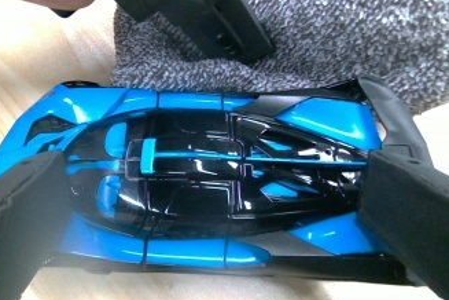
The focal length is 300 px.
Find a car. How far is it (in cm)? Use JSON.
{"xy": [216, 178], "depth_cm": 9.4}
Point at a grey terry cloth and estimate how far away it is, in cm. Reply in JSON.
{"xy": [385, 28], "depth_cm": 10.6}
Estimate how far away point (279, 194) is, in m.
0.09
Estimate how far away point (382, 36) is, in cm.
10.8
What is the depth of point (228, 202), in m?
0.09
